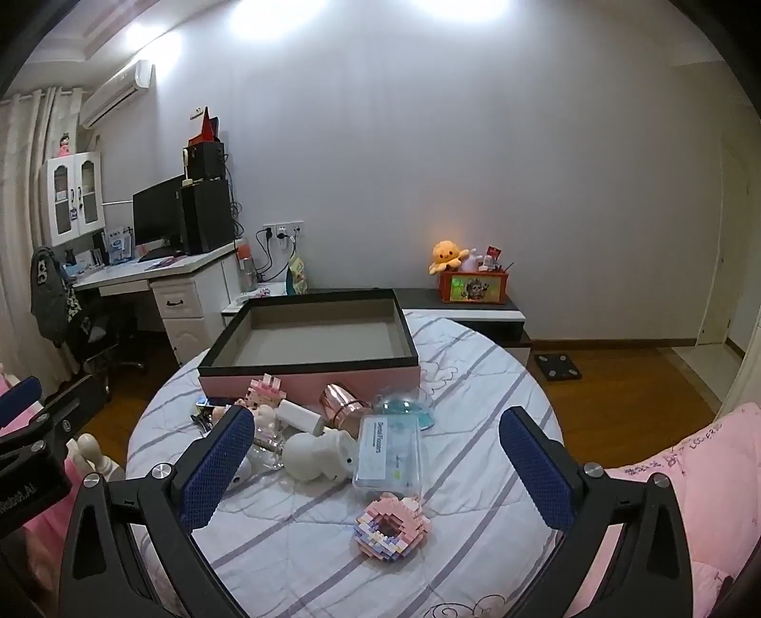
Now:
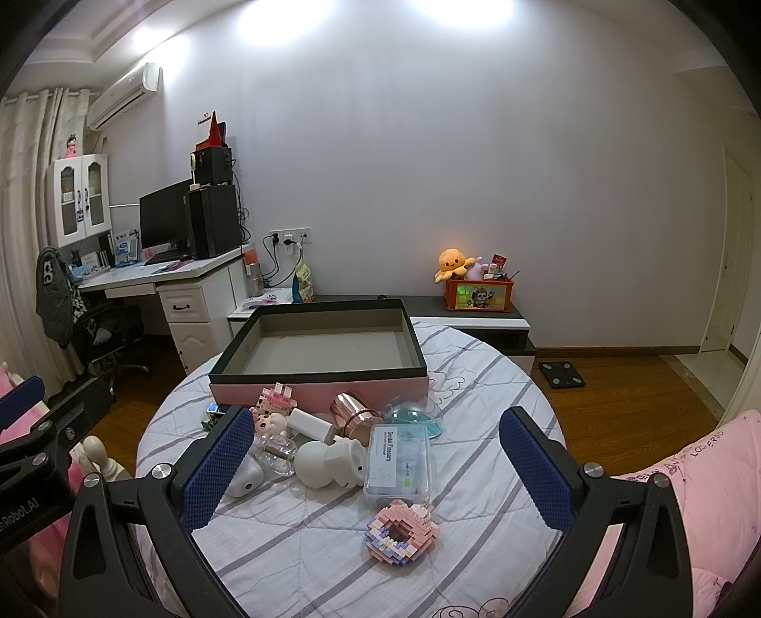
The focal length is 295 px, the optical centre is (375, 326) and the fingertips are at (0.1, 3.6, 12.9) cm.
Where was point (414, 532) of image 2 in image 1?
[405, 527]
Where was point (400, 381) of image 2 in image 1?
[391, 371]
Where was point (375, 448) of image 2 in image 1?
[365, 440]
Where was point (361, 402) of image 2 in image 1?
[351, 393]
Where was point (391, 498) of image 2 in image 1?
[381, 491]
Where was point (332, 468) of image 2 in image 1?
[320, 460]
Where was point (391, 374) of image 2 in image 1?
[382, 364]
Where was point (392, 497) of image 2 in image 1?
[382, 489]
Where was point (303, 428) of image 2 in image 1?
[292, 419]
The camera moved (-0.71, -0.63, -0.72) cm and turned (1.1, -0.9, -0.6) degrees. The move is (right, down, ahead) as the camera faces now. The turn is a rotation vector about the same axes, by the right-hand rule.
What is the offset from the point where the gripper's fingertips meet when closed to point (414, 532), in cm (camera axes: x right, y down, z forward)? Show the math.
Match in image 1: (405, 527)
Lens distortion: too large to triangulate
Depth ≈ 18.7 cm
Right of the camera ≈ 3.1 cm
Down from the camera ≈ 16.1 cm
Offset = (right, down, depth) - fingertips = (3.1, 16.1, 18.7) - (0.1, 3.6, 12.9) = (3.0, 12.5, 5.8) cm
Between the fingers? no
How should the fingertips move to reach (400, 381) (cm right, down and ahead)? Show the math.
Match in image 1: (391, 371)
Lens distortion: small
Corrected for the turn = (391, 371) rotated by (-1.1, 0.9, 0.6) degrees = (395, 377)
Disparity in x = 395 - 400 = -5 px, too small to triangulate
Depth ≈ 34.1 cm
Right of the camera ≈ 3.0 cm
Down from the camera ≈ 6.5 cm
Offset = (right, down, depth) - fingertips = (3.0, 6.5, 34.1) - (0.1, 3.6, 12.9) = (2.9, 2.9, 21.2) cm
Between the fingers? no
